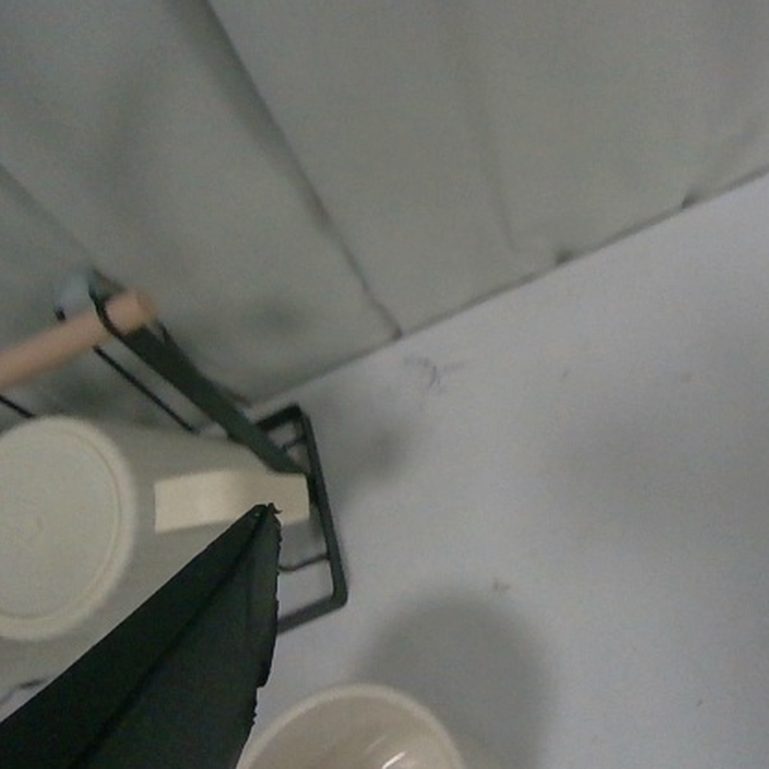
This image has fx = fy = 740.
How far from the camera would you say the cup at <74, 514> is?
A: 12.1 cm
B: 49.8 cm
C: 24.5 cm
C
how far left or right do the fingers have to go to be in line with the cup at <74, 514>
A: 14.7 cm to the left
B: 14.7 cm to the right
A
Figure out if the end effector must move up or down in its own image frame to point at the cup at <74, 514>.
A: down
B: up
A
